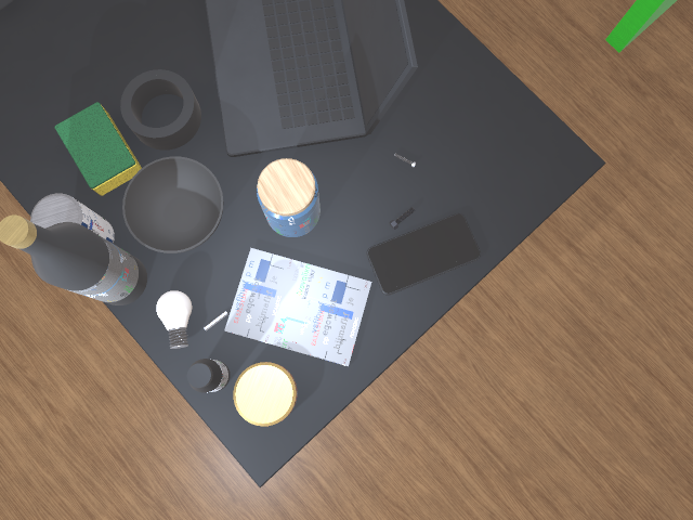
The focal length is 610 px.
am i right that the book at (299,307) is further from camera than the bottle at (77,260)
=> Yes
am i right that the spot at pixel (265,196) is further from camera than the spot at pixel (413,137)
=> No
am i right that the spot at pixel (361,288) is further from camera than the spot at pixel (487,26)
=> No
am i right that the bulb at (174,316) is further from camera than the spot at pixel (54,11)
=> No
